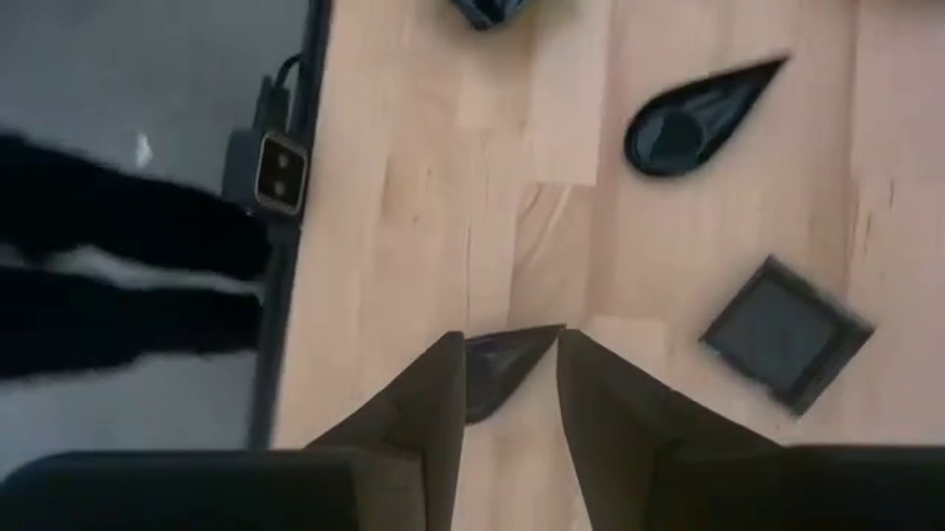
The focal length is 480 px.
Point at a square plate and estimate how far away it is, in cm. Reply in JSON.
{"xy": [781, 338], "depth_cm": 25.8}
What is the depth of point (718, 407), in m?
0.268
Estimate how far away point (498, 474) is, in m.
0.286
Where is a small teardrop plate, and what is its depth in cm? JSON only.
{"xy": [502, 366], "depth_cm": 27.4}
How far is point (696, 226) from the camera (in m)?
0.281
